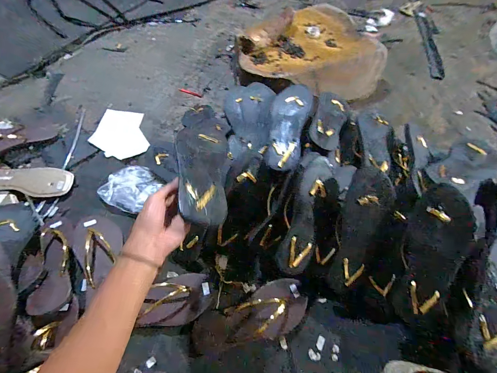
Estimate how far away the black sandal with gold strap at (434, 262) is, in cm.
45.3
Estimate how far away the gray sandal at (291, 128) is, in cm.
58.4
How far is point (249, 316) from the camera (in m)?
0.493
